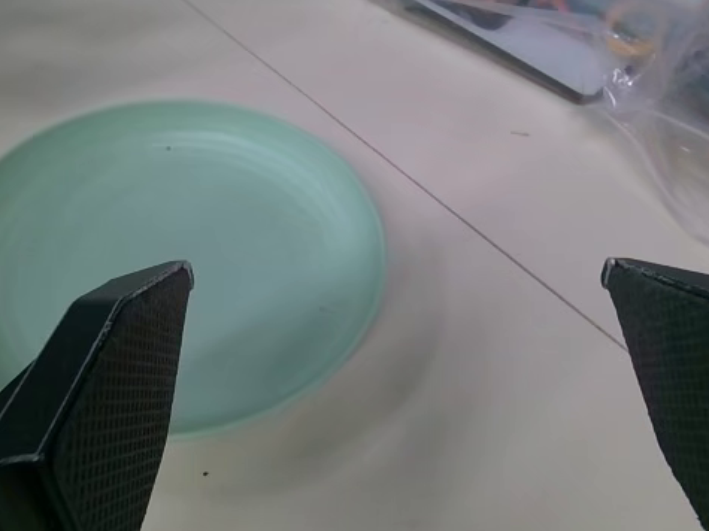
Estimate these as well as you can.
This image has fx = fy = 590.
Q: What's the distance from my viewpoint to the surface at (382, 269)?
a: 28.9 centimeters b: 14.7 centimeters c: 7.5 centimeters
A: a
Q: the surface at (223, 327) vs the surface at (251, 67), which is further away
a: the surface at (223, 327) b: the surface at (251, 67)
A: b
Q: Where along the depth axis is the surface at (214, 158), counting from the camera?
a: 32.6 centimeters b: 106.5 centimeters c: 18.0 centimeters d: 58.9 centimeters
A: a
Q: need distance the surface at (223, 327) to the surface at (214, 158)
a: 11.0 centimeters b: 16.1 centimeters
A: a
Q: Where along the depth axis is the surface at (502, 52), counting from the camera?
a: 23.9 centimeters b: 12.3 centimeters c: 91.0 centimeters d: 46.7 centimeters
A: d
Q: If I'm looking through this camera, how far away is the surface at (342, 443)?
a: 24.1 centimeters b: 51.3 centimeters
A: a
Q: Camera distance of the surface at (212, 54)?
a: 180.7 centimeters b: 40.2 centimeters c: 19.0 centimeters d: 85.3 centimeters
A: b
